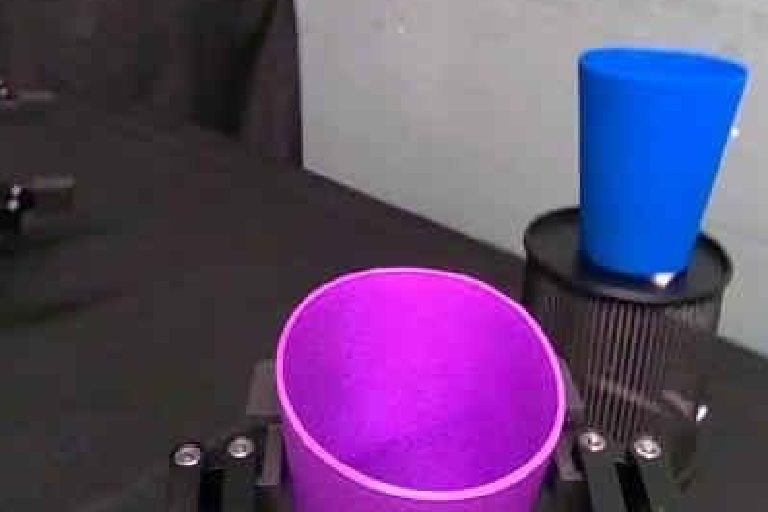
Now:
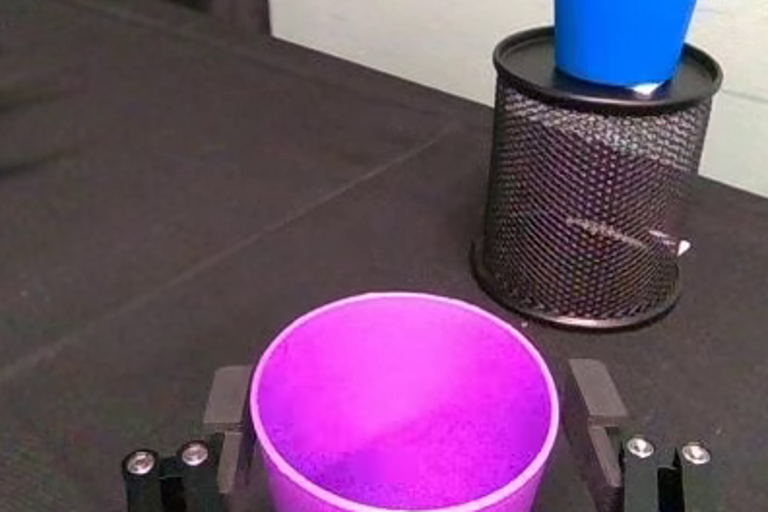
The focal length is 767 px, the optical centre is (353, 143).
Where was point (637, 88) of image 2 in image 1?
[654, 278]
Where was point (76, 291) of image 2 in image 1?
[131, 440]
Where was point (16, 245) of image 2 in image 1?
[74, 388]
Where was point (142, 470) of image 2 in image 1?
on the gripper
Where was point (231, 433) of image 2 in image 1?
on the gripper
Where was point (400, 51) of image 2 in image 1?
[427, 176]
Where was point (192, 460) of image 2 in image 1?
on the gripper
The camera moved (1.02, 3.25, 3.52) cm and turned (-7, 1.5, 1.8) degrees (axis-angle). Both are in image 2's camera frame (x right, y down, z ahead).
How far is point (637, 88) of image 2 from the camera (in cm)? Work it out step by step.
In image 1: (654, 278)
Lens distortion: small
Corrected for the turn = (654, 278) rotated by (7, -1.5, -1.8) degrees = (630, 173)
Parallax in y = 173 − 88 = 85 px
Pixels from centre = 173 − 143 = 30 px
Depth = (focal length × move down − pixels from centre × move ahead) / parallax = (767 × 3.25 − 30 × 3.52) / 85 = (2492.75 − 105.6) / 85 = 2387.15 / 85 = 28.1 cm
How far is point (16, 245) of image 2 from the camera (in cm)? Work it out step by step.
In image 1: (74, 388)
Lens distortion: small
Corrected for the turn = (74, 388) rotated by (7, -1.5, -1.8) degrees = (66, 299)
Parallax in y = 299 − 245 = 54 px
Pixels from centre = 299 − 143 = 156 px
Depth = (focal length × move down − pixels from centre × move ahead) / parallax = (767 × 3.25 − 156 × 3.52) / 54 = (2492.75 − 549.12) / 54 = 1943.63 / 54 = 36.0 cm
